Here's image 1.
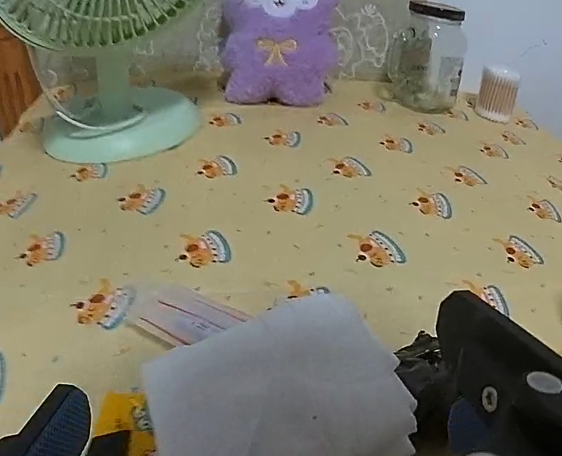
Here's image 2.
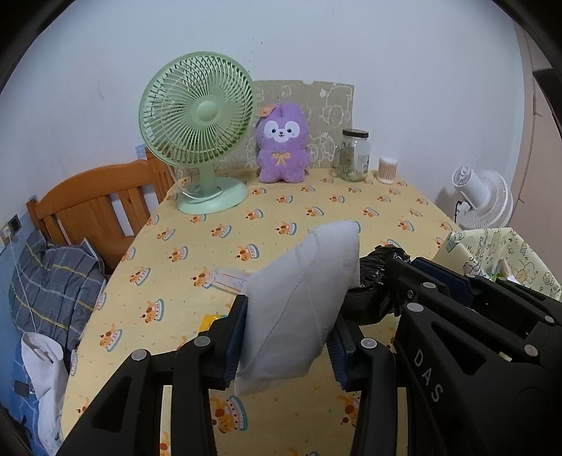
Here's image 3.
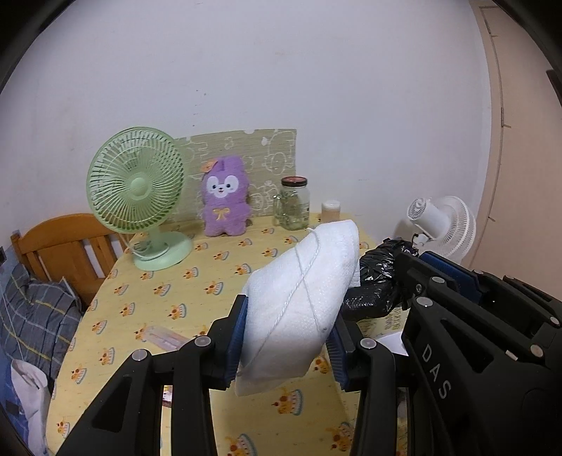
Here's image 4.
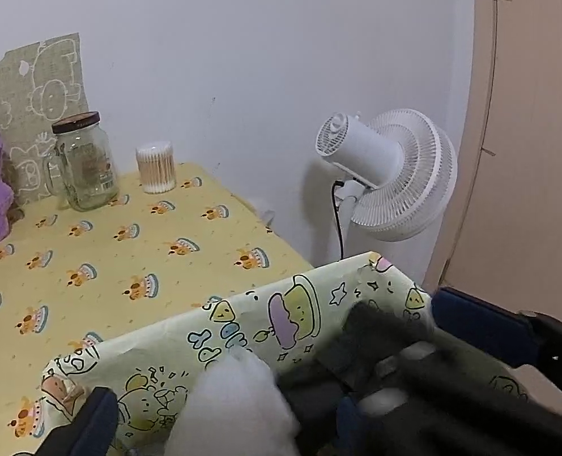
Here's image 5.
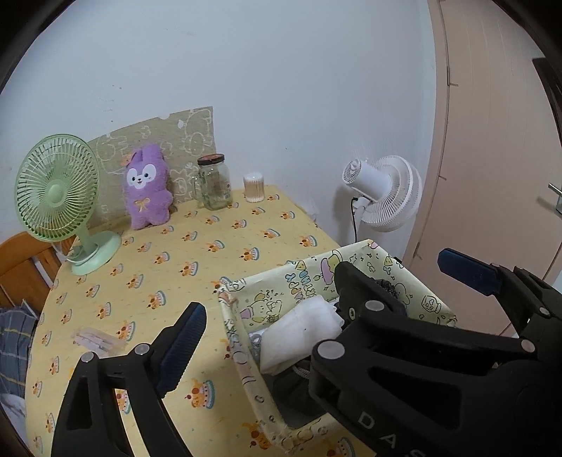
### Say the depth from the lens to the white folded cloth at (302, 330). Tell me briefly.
Close to 196 mm.

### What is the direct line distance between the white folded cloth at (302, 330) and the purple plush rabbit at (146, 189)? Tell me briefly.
509 mm or so.

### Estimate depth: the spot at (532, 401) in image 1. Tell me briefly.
Estimated at 62 mm.

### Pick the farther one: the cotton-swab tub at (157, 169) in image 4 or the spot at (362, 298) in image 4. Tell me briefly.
I'd go with the cotton-swab tub at (157, 169) in image 4.

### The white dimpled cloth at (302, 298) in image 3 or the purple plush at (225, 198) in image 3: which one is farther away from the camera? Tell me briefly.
The purple plush is the farther one.

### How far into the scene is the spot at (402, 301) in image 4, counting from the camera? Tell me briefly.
About 189 mm.

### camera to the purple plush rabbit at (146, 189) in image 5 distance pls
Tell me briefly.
Somewhere near 461 mm.

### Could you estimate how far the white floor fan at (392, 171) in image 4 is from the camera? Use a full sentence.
The camera is 661 mm from the white floor fan at (392, 171) in image 4.

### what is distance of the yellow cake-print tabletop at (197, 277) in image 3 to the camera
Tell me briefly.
434 mm.

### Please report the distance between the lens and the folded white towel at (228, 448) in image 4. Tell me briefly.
118 mm from the camera.

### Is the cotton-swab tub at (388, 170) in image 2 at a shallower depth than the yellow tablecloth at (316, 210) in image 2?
no

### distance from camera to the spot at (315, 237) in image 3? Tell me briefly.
It's about 109 mm away.

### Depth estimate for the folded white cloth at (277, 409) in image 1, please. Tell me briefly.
The depth is 140 mm.

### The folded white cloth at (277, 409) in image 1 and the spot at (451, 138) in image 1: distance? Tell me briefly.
Around 426 mm, point to point.

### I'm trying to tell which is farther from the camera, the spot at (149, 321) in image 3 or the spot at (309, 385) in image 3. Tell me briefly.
It would be the spot at (149, 321) in image 3.

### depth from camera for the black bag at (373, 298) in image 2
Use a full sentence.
The camera is 120 mm from the black bag at (373, 298) in image 2.

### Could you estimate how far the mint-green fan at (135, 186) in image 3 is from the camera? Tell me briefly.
Estimated at 316 mm.

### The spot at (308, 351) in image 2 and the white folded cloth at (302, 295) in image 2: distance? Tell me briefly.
That's roughly 25 mm.

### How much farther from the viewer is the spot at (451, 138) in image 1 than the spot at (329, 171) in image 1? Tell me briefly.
It's 87 mm farther away.

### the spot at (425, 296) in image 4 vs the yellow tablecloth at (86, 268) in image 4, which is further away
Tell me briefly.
My answer is the yellow tablecloth at (86, 268) in image 4.

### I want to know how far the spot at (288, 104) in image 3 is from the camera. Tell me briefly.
540 mm from the camera.

